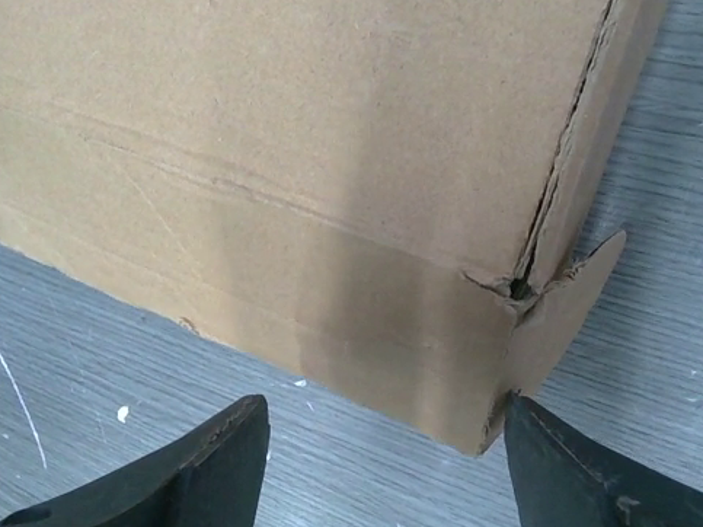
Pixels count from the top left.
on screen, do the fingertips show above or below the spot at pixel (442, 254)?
Below.
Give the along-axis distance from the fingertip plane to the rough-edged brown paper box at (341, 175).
About 2.7 centimetres.
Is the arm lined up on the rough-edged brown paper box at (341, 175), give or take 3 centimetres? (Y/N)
N.
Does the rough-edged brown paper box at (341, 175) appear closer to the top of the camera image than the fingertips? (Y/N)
Y.
